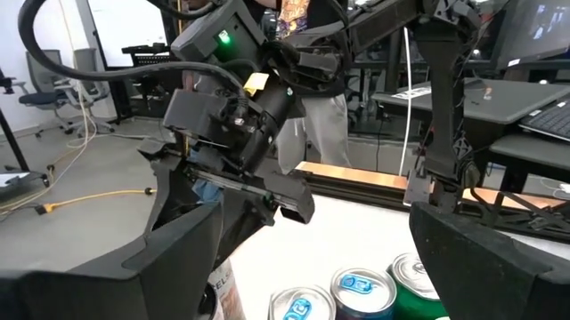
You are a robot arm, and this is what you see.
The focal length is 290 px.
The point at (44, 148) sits 353.0 centimeters from the camera.
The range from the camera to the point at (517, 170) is 76.8 centimeters.
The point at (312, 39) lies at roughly 29.0 centimeters from the camera.
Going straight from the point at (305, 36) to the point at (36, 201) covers 304.0 centimeters.
